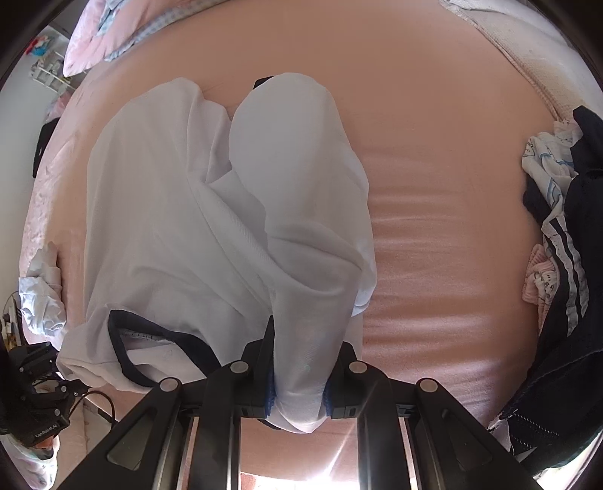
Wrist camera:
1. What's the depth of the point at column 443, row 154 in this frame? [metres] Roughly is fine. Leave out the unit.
0.15
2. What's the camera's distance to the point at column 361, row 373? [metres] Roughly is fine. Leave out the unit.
0.08
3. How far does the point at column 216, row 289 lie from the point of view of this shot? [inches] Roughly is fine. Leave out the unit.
6
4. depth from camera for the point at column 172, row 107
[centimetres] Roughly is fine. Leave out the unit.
19
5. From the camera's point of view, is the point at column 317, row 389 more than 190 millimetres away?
No
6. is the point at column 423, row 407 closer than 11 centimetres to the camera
Yes
